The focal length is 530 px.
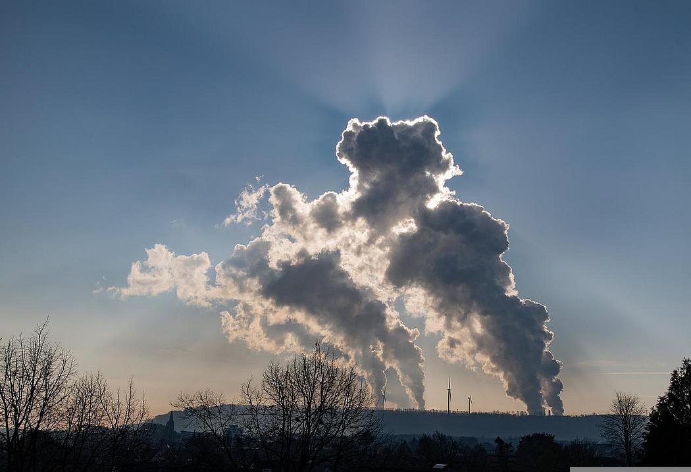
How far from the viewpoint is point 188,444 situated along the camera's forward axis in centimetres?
6075

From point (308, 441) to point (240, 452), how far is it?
2041 centimetres

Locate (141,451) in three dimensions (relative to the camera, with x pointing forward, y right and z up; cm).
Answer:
(3469, -1333, -1404)

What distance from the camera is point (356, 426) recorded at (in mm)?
32625

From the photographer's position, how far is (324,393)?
103 feet

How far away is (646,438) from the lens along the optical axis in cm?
3612

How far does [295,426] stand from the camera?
30828 millimetres

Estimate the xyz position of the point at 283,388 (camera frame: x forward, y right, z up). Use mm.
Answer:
(32094, -3714, -9215)

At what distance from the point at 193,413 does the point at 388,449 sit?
42.0 meters

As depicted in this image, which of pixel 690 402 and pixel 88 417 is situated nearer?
pixel 88 417

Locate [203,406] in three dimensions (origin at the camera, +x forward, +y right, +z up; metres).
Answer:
(33.03, -8.85, -10.59)

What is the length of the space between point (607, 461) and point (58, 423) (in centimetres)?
7799

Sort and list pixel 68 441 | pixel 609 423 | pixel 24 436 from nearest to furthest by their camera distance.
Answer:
1. pixel 24 436
2. pixel 68 441
3. pixel 609 423

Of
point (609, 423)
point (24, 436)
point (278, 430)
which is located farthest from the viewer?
point (609, 423)

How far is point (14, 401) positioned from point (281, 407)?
14238 mm

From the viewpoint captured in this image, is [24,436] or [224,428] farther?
[224,428]

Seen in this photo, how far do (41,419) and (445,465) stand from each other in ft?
84.4

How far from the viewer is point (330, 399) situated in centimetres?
3156

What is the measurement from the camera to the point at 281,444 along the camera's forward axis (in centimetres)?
2992

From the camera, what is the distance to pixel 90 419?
26094 millimetres

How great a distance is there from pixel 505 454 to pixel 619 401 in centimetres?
2532

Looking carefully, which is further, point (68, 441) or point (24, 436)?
point (68, 441)

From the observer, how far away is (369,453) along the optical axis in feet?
135
